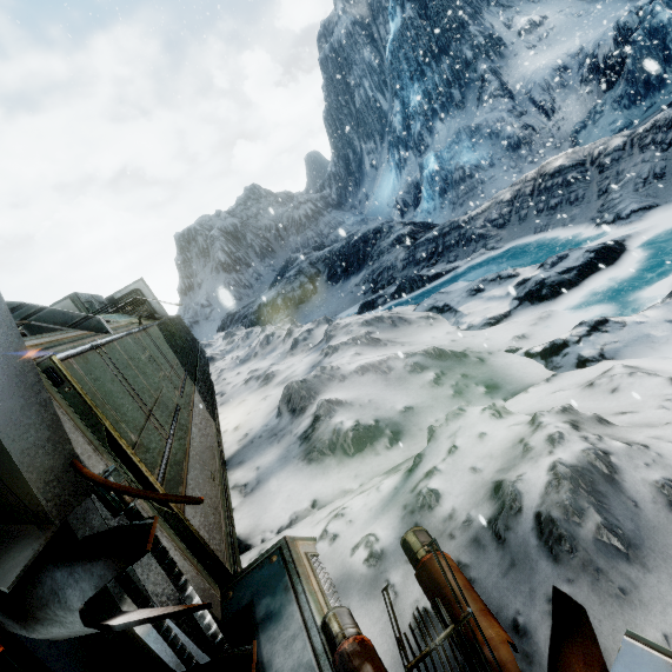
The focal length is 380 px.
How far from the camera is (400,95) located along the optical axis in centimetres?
3381

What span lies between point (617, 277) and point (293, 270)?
767 inches

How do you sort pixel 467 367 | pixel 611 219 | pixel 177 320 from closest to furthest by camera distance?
pixel 467 367
pixel 611 219
pixel 177 320

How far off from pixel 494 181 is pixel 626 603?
23752 mm

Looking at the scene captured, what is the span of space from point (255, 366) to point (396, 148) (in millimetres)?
30703

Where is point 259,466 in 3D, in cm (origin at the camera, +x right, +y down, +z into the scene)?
(-124, 209, 602)

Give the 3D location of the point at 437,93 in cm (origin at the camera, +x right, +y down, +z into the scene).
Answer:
(832, -2009, 3134)

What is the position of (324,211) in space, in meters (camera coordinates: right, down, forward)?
(-1.22, -12.34, 37.07)

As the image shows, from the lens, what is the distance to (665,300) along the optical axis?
5.77 m

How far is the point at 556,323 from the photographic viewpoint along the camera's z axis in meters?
7.13

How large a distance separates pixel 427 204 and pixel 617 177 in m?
15.6

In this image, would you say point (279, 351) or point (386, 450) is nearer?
point (386, 450)

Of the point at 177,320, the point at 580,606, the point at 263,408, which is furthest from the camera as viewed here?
the point at 177,320

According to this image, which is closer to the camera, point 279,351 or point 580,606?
point 580,606

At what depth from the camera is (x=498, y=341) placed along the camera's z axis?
23.5 feet

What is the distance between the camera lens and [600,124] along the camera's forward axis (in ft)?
68.1

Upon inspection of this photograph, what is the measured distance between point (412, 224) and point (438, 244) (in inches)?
156

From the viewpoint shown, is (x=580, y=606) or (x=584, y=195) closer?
(x=580, y=606)

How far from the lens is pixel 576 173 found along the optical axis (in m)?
12.4

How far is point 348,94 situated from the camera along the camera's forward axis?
44379 mm

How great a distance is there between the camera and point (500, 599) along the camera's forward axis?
2.49m

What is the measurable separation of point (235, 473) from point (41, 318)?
4.07 metres

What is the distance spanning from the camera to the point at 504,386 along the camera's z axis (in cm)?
575
